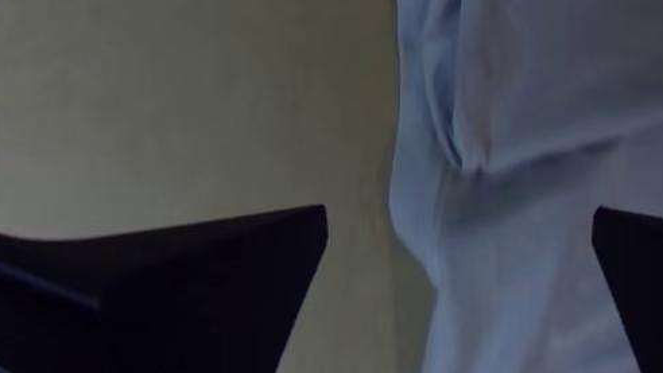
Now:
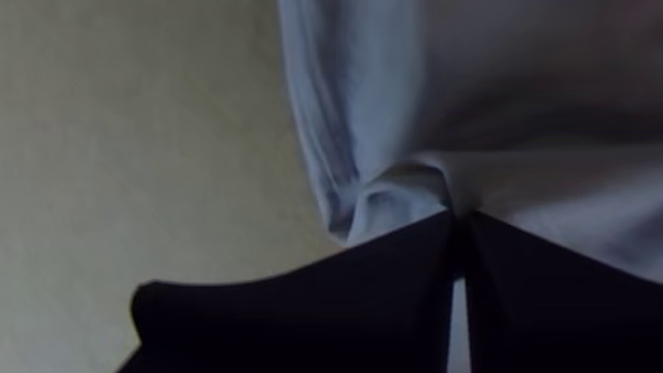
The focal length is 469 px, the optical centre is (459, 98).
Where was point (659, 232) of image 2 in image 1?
out of view
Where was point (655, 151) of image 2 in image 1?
out of view
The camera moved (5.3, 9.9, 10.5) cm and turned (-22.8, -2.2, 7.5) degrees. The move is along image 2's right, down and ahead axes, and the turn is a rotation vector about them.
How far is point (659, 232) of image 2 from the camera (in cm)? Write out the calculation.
Same point in image 1: out of view, so can't triangulate
Depth by eye ≈ 16.0 cm
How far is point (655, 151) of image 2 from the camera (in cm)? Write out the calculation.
Same point in image 1: out of view, so can't triangulate
Depth by eye ≈ 15.3 cm
